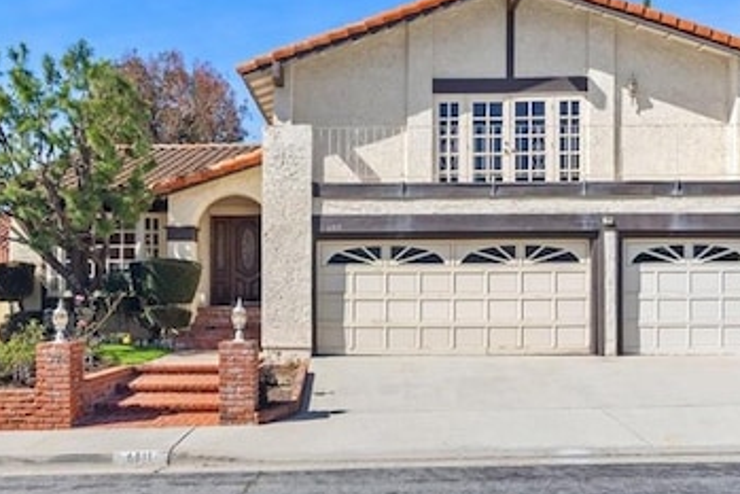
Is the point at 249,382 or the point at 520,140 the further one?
the point at 520,140

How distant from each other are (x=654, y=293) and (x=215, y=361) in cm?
764

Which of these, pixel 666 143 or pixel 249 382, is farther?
pixel 666 143

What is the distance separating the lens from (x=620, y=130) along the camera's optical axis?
53.9ft

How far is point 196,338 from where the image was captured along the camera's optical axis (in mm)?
16738

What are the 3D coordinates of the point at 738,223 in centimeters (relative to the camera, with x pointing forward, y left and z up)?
(1537, -635, 42)

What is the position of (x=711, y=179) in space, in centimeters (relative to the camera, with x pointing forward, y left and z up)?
(1567, -602, 121)

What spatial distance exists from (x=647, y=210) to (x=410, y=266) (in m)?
4.22

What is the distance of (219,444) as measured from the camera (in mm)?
9410

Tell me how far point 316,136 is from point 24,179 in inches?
212

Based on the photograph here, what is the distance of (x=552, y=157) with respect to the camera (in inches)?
647

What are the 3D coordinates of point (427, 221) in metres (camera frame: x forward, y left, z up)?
(15.39, -0.99, 0.45)

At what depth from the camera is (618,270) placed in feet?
50.8

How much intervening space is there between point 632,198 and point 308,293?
586 cm

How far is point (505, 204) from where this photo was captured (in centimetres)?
1540

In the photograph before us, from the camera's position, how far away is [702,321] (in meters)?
15.6

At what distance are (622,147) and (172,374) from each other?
30.3 feet

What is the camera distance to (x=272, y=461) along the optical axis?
8.94 m

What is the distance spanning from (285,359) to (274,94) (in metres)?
5.01

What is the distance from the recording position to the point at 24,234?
55.3 ft
